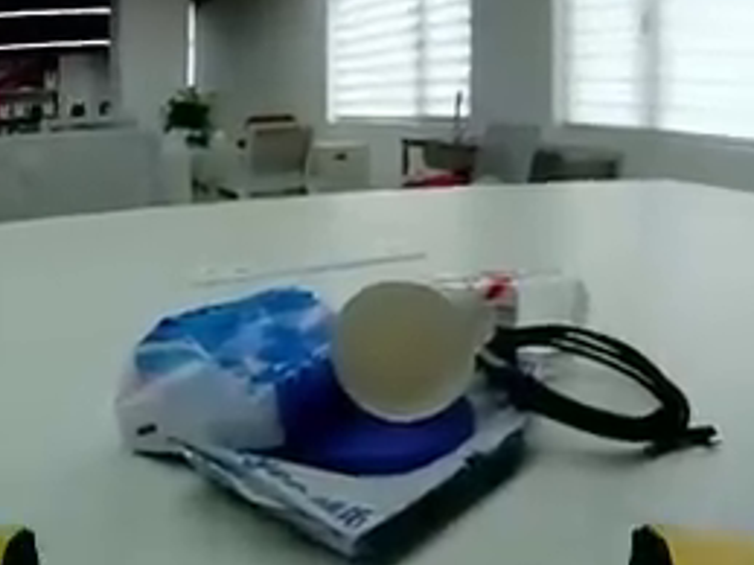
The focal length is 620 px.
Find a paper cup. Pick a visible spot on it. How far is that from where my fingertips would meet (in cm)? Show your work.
Where the fingertips would meet: pixel (337, 488), depth: about 12.4 cm
Paper cup: pixel (409, 339), depth: about 30.5 cm
Ahead = object depth - fingertip depth = 30.5 - 12.4 = 18.1 cm
Right of the fingertips: about 3.2 cm
Down from the fingertips: about -0.6 cm
Distance = sqrt(ahead^2 + right^2 + down^2) = sqrt(18.1^2 + 3.2^2 + (-0.6)^2) = 18.4 cm
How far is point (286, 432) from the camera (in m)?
0.27
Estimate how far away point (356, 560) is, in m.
0.22
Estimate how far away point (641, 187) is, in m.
1.55
